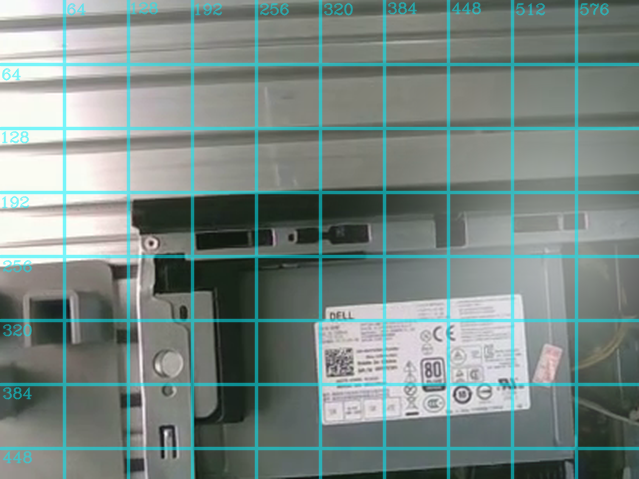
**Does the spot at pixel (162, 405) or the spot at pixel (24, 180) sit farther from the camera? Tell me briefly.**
The spot at pixel (24, 180), by depth.

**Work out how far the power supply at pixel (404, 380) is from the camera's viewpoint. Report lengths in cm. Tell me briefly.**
It's roughly 22.4 centimetres from the lens.

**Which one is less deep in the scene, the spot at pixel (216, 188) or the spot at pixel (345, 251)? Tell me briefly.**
I'd say the spot at pixel (345, 251).

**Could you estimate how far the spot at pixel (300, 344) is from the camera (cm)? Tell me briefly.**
22.2 centimetres, roughly.

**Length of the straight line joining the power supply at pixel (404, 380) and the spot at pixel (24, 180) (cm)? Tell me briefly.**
Roughly 27.9 centimetres.

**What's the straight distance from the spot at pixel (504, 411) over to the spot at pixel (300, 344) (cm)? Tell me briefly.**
I get 7.9 centimetres.

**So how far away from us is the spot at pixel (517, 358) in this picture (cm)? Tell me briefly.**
Maybe 22.9 centimetres.

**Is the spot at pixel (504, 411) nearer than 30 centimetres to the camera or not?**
Yes.

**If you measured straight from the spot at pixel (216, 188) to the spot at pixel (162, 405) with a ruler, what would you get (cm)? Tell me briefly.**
Roughly 20.4 centimetres in a straight line.

